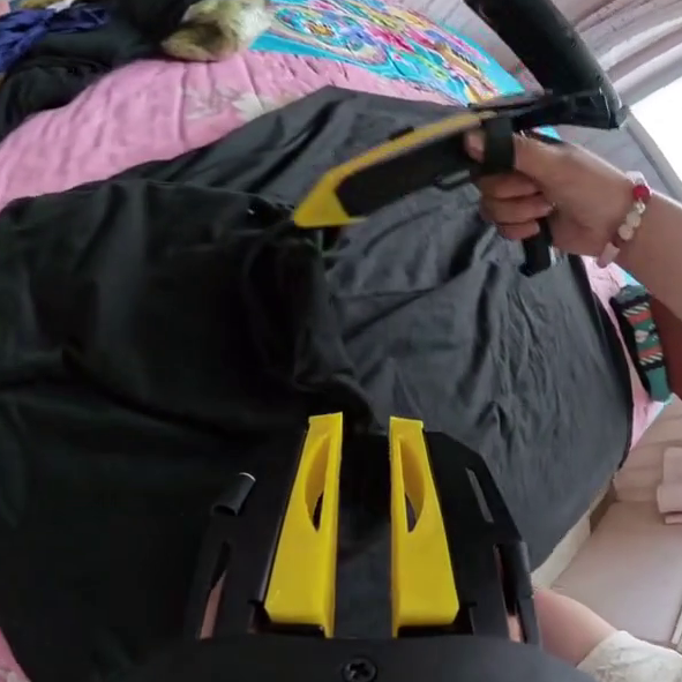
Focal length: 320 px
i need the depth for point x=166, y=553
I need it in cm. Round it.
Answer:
About 18 cm.
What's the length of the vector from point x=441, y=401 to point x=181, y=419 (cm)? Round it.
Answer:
roughly 27 cm
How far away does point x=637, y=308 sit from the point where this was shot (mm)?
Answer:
That's 717 mm.
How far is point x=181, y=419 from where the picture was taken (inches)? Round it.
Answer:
About 9 in from the camera.
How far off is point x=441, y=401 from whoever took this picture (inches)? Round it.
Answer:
It's 14 in away.
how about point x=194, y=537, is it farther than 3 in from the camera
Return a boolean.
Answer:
True
